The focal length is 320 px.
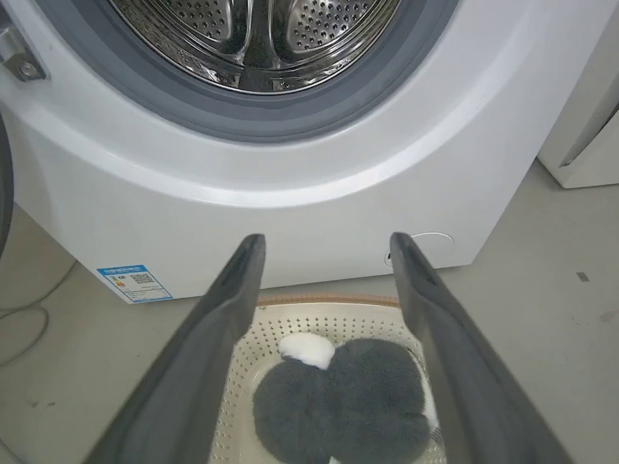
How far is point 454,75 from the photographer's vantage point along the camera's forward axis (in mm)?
298

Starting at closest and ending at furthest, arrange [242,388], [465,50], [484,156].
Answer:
[465,50]
[484,156]
[242,388]

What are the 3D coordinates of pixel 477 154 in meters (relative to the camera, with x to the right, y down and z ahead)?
(0.196, -0.091, 0.352)

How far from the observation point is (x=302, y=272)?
53.0 cm

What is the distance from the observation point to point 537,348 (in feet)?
1.566

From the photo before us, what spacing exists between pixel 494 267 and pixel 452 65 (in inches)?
16.86

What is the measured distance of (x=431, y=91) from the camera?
12.23 inches

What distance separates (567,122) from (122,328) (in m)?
0.982

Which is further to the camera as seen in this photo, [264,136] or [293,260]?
[293,260]

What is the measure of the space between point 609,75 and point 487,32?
0.469 m

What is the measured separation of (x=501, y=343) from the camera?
488 mm

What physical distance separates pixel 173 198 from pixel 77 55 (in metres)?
0.160

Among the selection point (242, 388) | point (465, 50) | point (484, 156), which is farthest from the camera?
point (242, 388)

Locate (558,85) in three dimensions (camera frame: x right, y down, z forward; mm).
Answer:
(251, -148, 289)

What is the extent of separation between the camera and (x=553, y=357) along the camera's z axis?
0.465 metres

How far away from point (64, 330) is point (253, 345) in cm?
39.1

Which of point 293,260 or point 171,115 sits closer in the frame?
point 171,115

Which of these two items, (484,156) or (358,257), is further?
(358,257)

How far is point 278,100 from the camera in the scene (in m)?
0.374

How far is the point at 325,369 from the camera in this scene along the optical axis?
1.303ft

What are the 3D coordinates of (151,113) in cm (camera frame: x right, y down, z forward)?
(-15.7, -11.8, 31.9)

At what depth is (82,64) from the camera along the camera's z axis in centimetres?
27.8

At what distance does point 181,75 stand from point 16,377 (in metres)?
0.571
